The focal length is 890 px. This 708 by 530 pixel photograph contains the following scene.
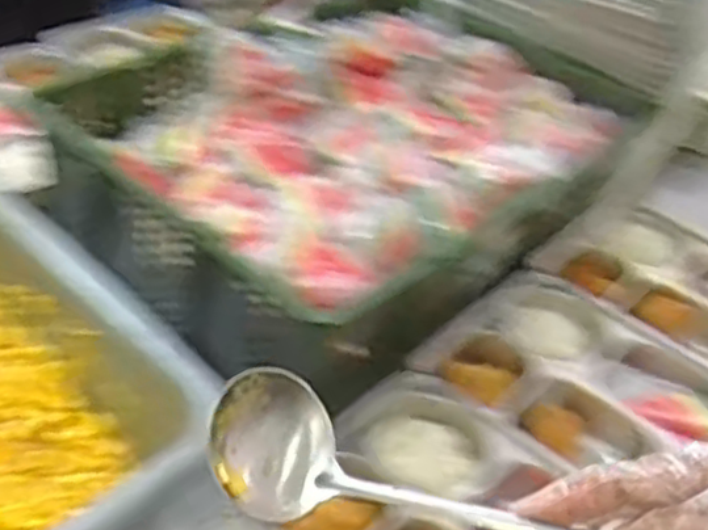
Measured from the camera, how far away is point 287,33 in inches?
40.11

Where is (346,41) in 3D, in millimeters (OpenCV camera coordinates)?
(-10, -270, 1074)

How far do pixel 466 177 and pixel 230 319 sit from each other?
24.6cm

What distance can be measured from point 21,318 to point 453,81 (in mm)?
567

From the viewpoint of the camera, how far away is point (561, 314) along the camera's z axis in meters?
0.85

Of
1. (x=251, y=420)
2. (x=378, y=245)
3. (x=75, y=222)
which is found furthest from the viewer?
(x=75, y=222)

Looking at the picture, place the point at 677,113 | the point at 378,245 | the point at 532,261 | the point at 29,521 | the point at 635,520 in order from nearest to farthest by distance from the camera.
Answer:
the point at 635,520 → the point at 29,521 → the point at 378,245 → the point at 532,261 → the point at 677,113

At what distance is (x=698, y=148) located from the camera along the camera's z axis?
1.19 m

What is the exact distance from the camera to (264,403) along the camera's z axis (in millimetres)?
448

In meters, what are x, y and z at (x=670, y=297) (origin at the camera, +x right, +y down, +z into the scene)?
(0.317, 0.032, 0.920)

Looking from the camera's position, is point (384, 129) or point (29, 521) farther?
point (384, 129)

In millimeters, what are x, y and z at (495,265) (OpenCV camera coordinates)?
(130, 1, 834)

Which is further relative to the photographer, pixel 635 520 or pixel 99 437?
pixel 99 437

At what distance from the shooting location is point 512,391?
77.3cm

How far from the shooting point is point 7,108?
1.01 meters

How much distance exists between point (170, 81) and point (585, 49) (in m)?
0.51

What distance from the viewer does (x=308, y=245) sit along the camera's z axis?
0.70 m

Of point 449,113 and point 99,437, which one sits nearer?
point 99,437

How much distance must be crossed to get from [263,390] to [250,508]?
0.06 metres

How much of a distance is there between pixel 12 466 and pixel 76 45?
74.3 cm

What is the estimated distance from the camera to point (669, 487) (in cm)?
38.3

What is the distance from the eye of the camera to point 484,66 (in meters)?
1.01

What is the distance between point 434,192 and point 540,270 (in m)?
0.19
